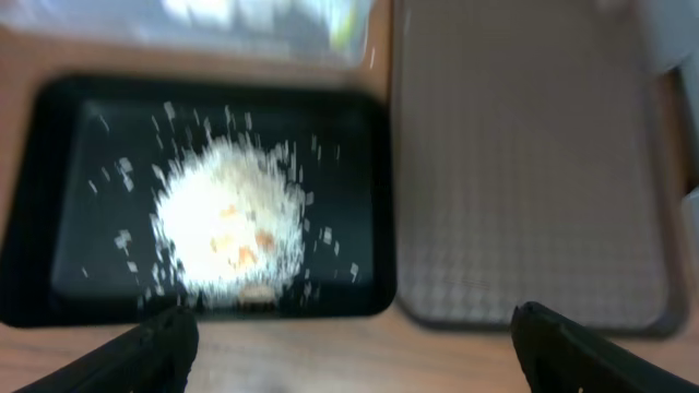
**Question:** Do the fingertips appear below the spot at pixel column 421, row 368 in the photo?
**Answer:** No.

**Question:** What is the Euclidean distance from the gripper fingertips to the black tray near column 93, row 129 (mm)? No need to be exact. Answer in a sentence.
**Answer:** It measures 309 millimetres.

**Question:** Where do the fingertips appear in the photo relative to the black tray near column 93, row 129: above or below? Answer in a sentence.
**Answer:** The fingertips appear below the black tray near column 93, row 129 in the photo.

